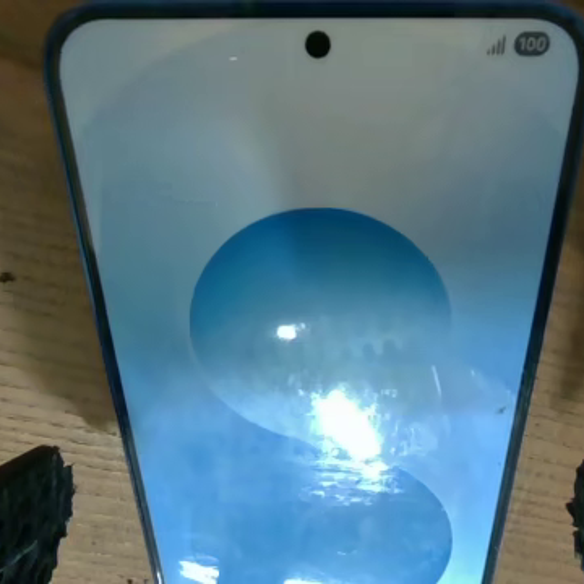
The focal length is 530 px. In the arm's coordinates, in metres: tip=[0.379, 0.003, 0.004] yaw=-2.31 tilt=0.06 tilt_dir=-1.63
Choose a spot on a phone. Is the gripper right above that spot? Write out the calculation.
Phone: pixel (315, 326)
Where the gripper would land: (320, 454)
Gap right in the image ≈ -0.001 m
Gap up in the image ≈ 0.028 m
Image right, in the arm's axes = (cos(yaw), sin(yaw)) = (cos(-2.31), sin(-2.31)) = (-0.674, -0.739)
Image up, in the arm's axes = (-sin(yaw), cos(yaw)) = (0.739, -0.674)
Move = gap right × image right + gap up × image up = -0.001 × (-0.674, -0.739) + 0.028 × (0.739, -0.674) = (0.021, -0.018) m
Target = tip + move = (0.379, 0.003) + (0.021, -0.018) = (0.400, -0.015) m
Length of the move = √(0.021² + (-0.018)²) = 0.028 m
Lined up (within 0.02 m)? 0.028 ≥ 0.02, so no
